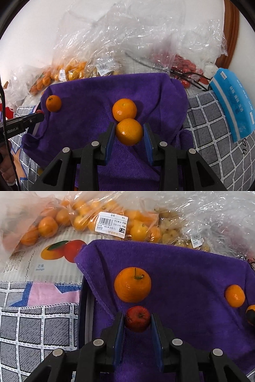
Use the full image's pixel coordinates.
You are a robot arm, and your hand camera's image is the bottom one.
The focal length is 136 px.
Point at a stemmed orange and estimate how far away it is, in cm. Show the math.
Pixel: (132, 284)
Endpoints: (114, 285), (151, 285)
Span in pixels = 151 − 114 = 37 px
Actual span ≈ 4.2 cm
Distance from the camera = focal length × actual span / span in pixels = 136 × 4.2 / 37 = 15.4 cm
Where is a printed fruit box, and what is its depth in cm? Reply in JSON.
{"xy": [51, 255], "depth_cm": 18.4}
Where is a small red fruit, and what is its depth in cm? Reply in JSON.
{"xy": [137, 318], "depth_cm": 10.6}
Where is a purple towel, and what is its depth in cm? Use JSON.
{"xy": [183, 281], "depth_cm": 20.3}
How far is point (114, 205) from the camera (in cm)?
20.1
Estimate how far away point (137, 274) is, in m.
0.148
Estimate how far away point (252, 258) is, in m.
0.266
